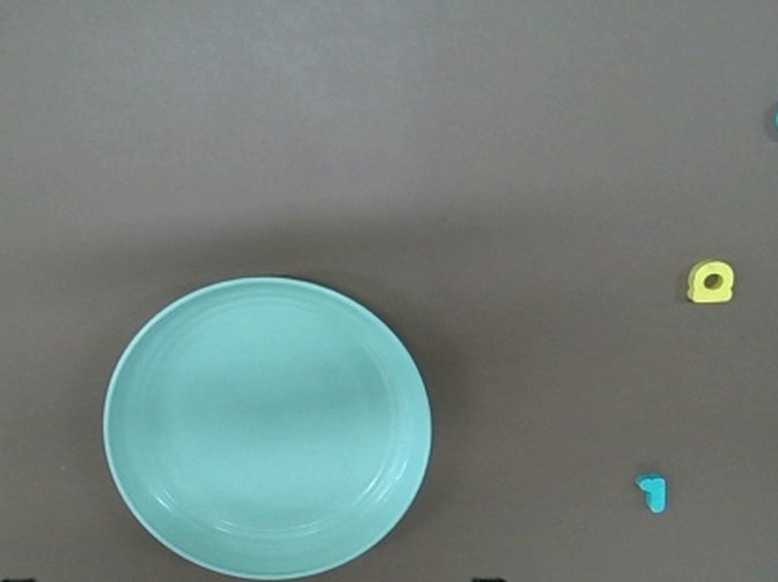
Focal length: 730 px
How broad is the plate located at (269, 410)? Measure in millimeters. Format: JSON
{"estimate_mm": 198}

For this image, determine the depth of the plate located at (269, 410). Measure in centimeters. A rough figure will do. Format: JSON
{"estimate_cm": 46}

